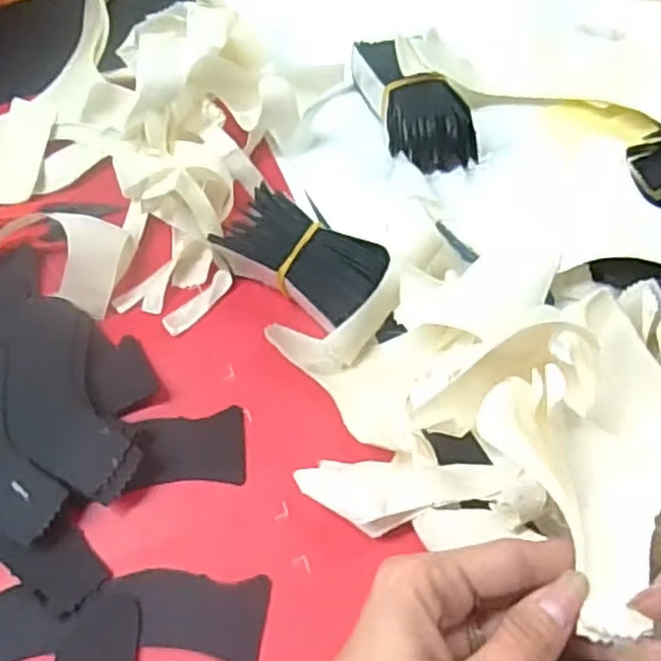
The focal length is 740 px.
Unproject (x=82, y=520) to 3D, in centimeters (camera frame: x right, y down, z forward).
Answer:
(-10.9, 8.3, 32.6)

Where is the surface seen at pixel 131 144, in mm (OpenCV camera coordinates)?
(-107, -100, 397)

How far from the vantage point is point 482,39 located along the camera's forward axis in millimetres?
464

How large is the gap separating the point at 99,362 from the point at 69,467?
5.2 centimetres

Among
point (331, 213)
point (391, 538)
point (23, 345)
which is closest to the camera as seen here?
point (391, 538)

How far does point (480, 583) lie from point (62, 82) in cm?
34.2

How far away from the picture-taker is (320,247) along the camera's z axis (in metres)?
0.346

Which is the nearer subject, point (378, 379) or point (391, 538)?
point (391, 538)

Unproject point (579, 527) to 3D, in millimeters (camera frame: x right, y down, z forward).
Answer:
(88, 69, 265)

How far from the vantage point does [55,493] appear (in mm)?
316

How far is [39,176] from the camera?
1.288 feet

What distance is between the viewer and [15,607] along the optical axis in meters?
0.309

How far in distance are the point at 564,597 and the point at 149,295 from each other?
231 millimetres

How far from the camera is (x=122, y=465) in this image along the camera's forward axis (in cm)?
32.2

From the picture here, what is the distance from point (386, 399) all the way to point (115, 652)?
0.156 meters

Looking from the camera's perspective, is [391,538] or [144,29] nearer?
[391,538]

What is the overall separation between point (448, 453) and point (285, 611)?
0.098 meters

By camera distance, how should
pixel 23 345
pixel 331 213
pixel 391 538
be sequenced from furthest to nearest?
pixel 331 213
pixel 23 345
pixel 391 538

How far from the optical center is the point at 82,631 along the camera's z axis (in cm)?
30.5

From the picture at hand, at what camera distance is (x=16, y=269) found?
37.0 cm

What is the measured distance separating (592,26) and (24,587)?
42.9 cm

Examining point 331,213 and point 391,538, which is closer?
point 391,538

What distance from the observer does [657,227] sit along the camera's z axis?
0.338 meters
